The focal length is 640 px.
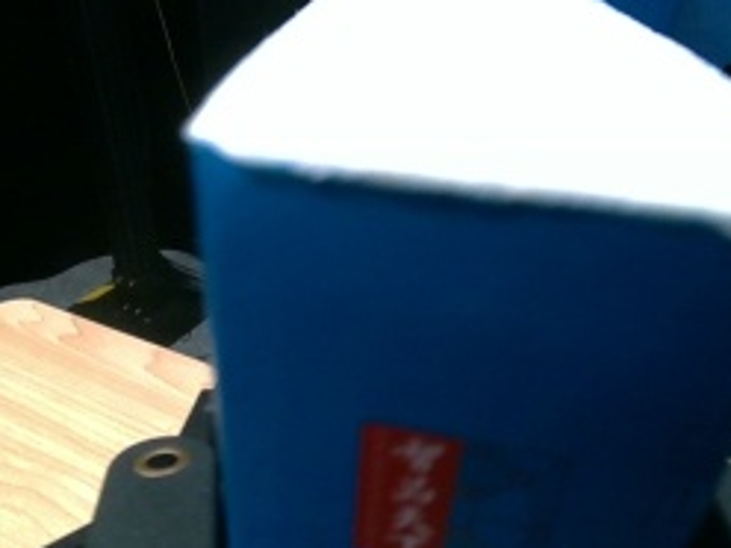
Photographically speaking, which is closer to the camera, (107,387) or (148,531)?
(148,531)

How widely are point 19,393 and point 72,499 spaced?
0.101 meters

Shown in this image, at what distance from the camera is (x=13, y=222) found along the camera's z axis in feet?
4.417

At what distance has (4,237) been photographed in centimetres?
133.7

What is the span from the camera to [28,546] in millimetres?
294

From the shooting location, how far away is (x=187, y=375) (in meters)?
0.401

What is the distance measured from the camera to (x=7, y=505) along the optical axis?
1.028 ft

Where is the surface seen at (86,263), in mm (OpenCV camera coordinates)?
(-682, -25, 1564)

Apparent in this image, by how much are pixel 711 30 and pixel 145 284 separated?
57.74 inches

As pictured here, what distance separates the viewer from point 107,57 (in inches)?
48.37

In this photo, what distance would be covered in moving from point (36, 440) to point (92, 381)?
0.172 ft

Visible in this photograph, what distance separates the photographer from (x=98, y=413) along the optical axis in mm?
371

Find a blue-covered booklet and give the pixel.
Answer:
(505,316)

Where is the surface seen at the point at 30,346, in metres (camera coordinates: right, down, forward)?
(-0.224, 0.049, 0.425)

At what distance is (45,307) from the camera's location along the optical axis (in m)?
0.465

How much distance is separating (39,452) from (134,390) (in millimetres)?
63
